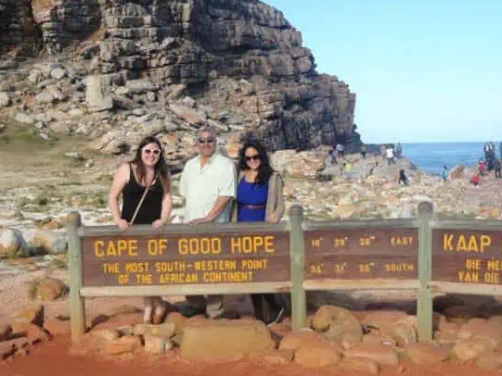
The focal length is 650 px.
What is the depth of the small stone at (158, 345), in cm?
610.2
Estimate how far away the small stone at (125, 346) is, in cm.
613.7
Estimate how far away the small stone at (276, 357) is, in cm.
584.4
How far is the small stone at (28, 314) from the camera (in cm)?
691.0
